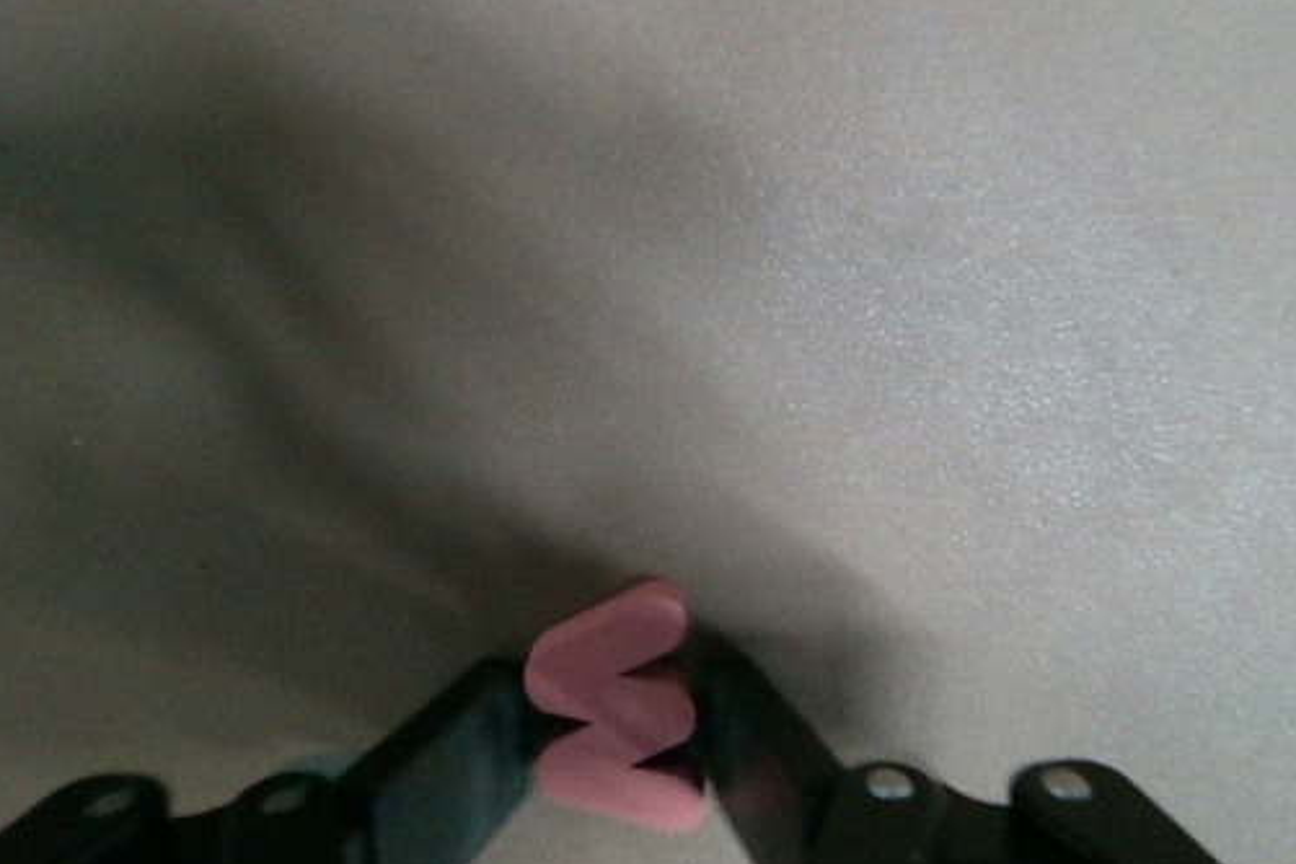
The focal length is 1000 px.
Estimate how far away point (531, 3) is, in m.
0.14
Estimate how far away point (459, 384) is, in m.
0.14
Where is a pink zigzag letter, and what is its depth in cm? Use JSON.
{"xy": [614, 715], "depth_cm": 14.3}
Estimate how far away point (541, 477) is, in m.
0.15
